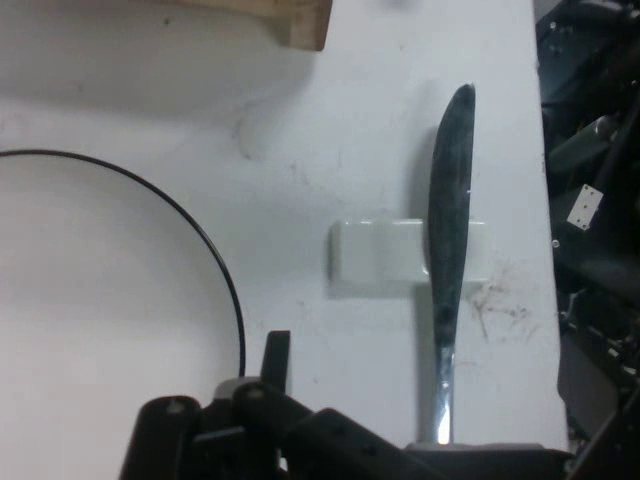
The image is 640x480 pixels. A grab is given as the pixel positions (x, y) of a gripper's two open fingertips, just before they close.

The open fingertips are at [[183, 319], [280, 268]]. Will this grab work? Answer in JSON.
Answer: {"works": true}

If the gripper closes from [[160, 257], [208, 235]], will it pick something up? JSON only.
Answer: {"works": false, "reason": "slips"}

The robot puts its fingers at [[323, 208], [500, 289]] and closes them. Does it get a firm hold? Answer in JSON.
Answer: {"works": true}

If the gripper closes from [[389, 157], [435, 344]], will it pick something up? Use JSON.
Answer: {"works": false, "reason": "finger_hits_object"}

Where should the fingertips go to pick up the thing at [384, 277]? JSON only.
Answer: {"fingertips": [[313, 266], [506, 267]]}

